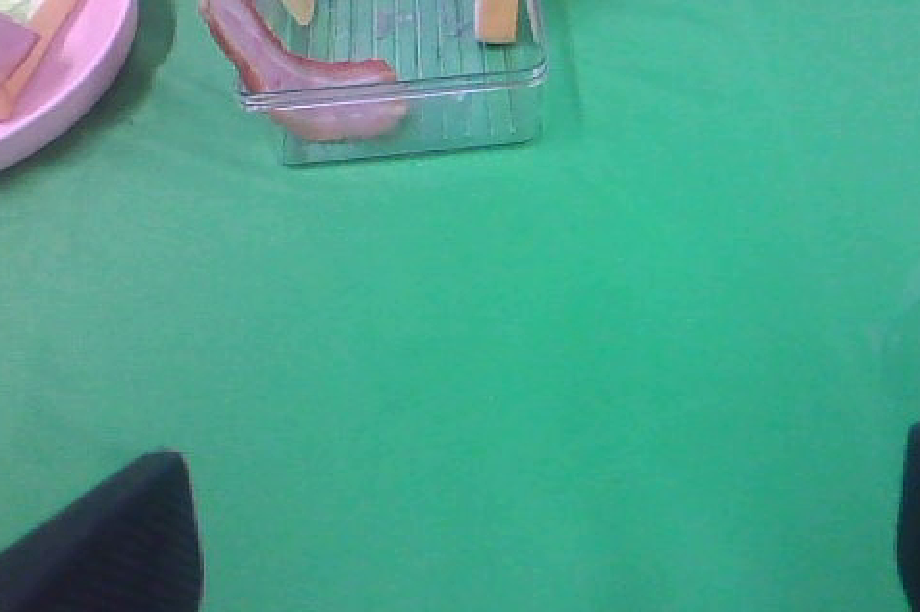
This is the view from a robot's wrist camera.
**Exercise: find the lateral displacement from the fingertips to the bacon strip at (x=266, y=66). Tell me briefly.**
10.9 centimeters to the left, more or less.

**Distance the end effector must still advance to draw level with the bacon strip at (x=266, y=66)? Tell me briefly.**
32.3 centimeters from the fingertips.

